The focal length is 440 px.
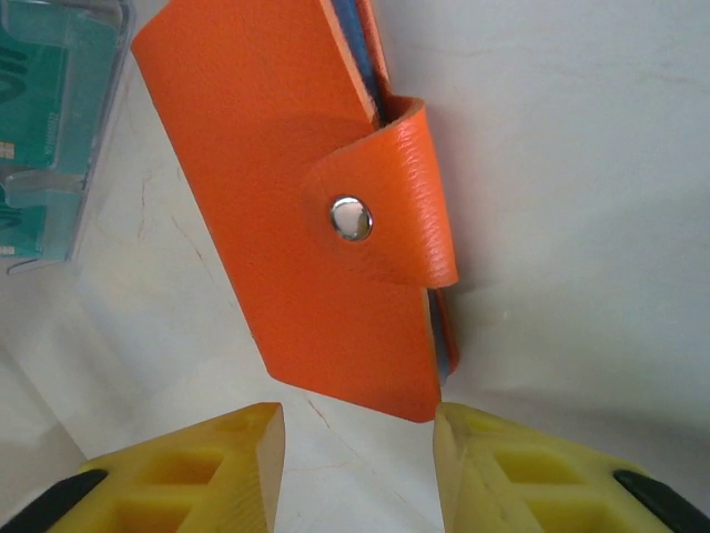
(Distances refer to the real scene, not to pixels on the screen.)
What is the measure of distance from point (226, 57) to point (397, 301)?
0.060m

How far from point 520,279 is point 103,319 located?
0.905 ft

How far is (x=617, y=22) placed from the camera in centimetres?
6.3

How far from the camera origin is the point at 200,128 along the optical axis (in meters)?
0.101

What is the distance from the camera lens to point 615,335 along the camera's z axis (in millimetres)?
84

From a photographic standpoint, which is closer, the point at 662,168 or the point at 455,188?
the point at 662,168

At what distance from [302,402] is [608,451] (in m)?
0.110

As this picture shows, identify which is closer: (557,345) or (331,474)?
(557,345)

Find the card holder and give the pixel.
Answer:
(322, 222)

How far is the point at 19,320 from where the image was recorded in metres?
0.470

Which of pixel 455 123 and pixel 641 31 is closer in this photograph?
pixel 641 31

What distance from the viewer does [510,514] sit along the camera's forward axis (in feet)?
0.179

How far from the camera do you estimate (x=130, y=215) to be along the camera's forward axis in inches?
7.38

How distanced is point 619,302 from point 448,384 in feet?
0.166

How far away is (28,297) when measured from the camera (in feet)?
1.265

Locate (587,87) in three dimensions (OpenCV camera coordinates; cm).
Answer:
(3.7, -2.8, 6.8)

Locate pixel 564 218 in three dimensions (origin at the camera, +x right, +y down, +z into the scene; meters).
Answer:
(0.039, -0.009, 0.080)

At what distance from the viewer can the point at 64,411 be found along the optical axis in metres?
0.591
